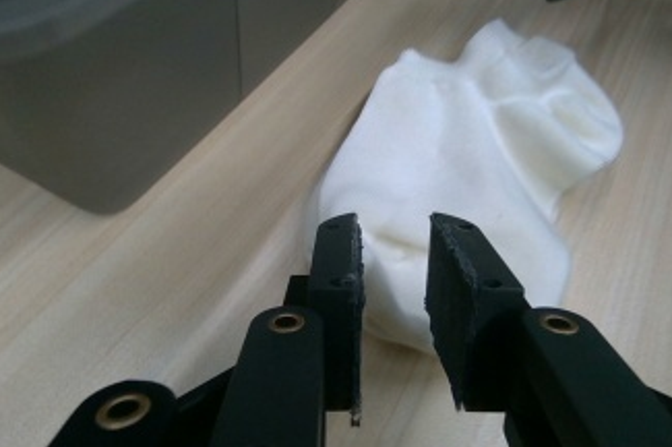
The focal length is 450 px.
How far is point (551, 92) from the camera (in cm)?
17.5
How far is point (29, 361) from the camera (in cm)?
12.5
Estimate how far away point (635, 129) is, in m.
0.208
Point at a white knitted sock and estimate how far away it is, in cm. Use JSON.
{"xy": [482, 133], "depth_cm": 16.3}
